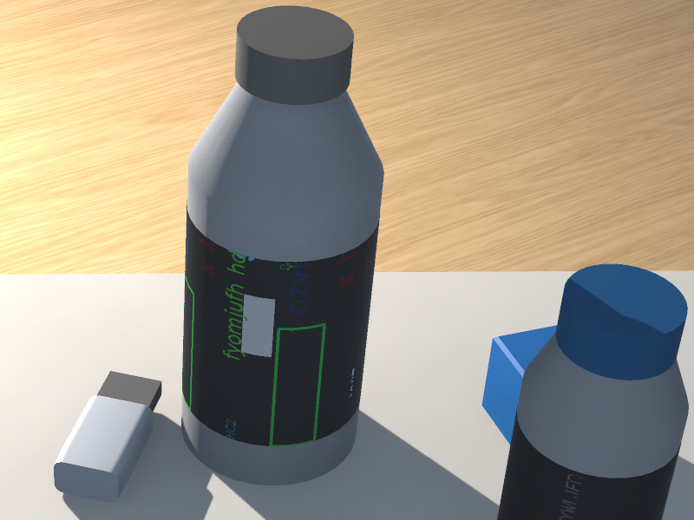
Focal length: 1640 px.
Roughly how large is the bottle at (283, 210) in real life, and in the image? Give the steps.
Actual size ≈ 13.8 cm
Edge pixels: (273, 484), (292, 6)
Apparent size = √((292 − 273)² + (484 − 6)²) = 478 px
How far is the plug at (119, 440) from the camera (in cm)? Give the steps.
Actual size ≈ 2.1 cm
Edge pixels: (78, 420), (142, 452)
Apparent size = √((142 − 78)² + (452 − 420)²) = 72 px
Depth = focal length × actual size ÷ apparent size = 1640 × 2.1 ÷ 72 = 47.8 cm
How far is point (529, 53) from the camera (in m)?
1.417
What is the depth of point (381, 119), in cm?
130.2
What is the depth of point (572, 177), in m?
1.251
